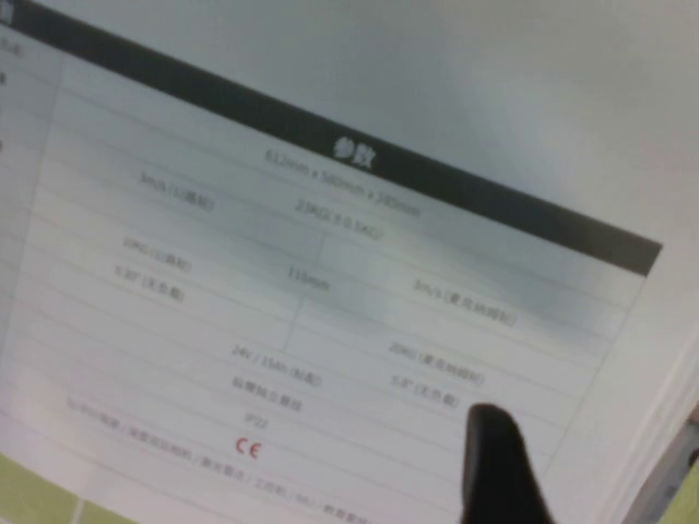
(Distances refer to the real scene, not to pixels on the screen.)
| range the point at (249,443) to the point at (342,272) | 5.4 cm |
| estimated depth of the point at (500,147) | 14.8 cm |
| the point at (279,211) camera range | 16.0 cm |
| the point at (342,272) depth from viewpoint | 16.0 cm |
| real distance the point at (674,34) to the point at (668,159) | 2.6 cm |
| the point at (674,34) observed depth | 13.9 cm |
